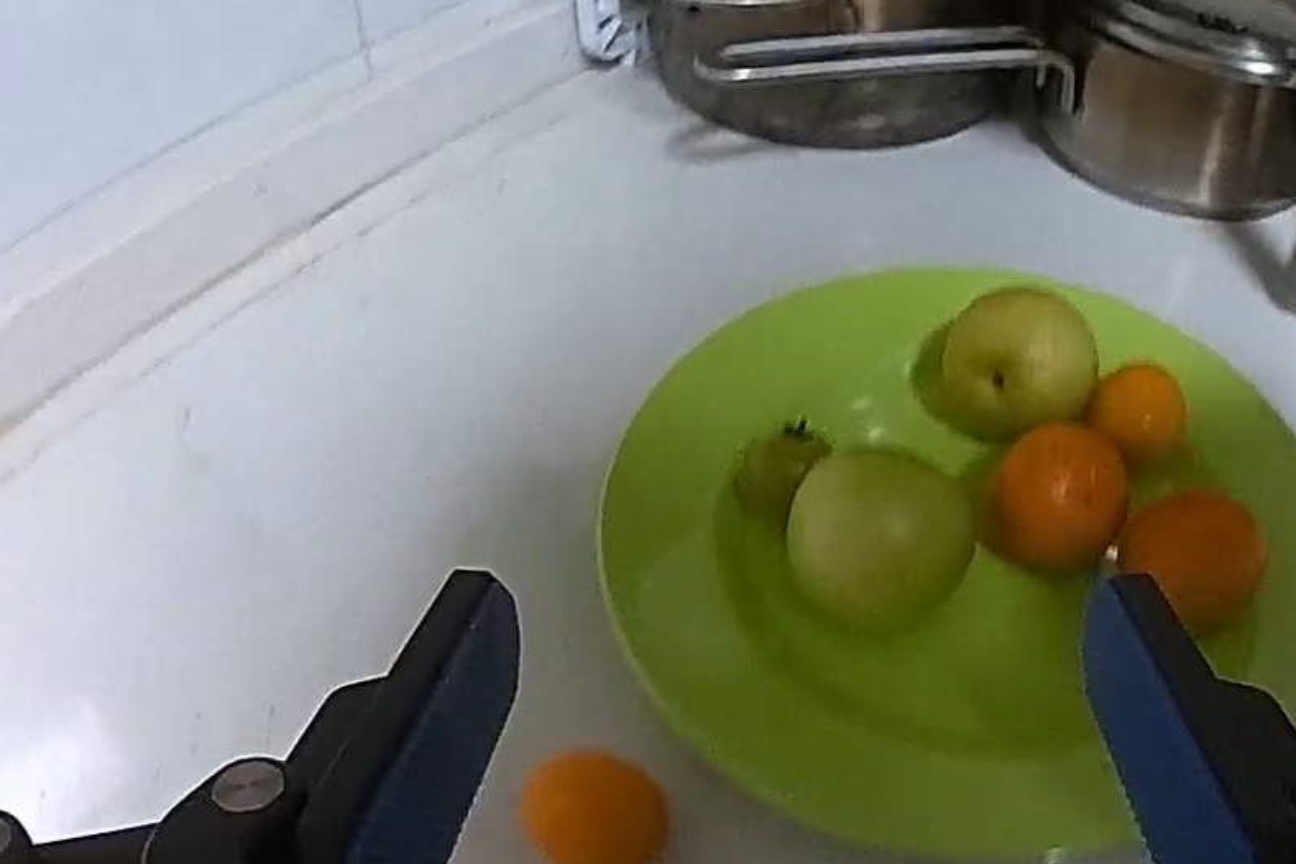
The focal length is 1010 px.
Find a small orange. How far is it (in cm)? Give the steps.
Location: (1061, 490)
Edges: (1057, 422), (1057, 570)
Apparent size = 570 − 422 = 148 px
Real size ≈ 4.1 cm
Depth = focal length × real size ÷ apparent size = 1010 × 4.1 ÷ 148 = 28.0 cm
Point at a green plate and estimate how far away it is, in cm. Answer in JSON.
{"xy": [943, 735], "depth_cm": 24.1}
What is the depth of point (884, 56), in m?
0.404
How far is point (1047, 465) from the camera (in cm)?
26.9
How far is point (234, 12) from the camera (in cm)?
37.3
